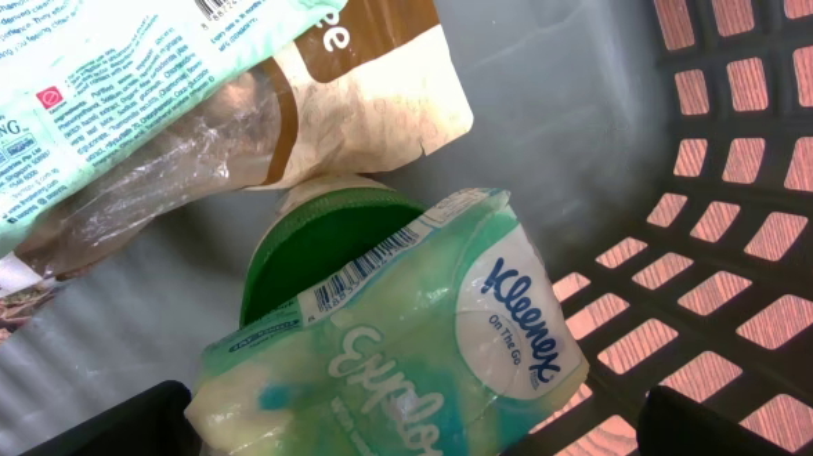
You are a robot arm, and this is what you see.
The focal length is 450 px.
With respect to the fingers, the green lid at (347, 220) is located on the left.
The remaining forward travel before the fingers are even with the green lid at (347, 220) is 2.9 cm.
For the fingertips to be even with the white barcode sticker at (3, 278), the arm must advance 4.7 cm.
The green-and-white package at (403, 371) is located 1.6 cm from the end effector's fingertips.
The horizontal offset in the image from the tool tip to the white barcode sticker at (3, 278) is 12.3 cm left.
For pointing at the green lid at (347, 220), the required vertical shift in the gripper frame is up.
